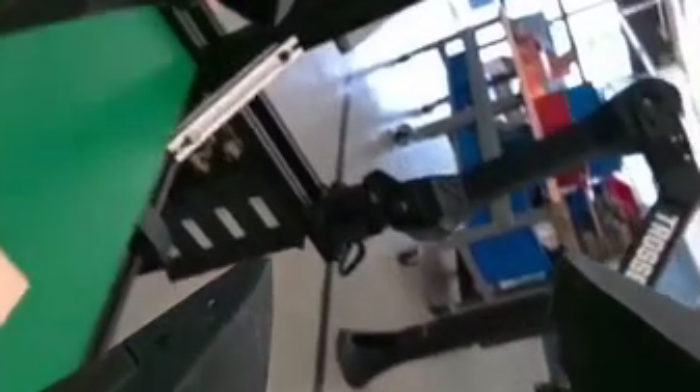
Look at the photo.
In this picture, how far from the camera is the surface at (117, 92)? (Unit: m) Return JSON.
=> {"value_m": 0.50}
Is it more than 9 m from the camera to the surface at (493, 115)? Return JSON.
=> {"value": false}
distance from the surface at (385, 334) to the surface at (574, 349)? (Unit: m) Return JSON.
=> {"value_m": 2.67}
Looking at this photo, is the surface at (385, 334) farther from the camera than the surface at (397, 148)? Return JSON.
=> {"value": false}
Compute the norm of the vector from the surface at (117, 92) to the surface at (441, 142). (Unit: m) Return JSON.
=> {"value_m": 3.70}
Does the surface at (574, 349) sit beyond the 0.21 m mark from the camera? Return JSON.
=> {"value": false}
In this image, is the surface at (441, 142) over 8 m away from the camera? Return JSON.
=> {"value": false}
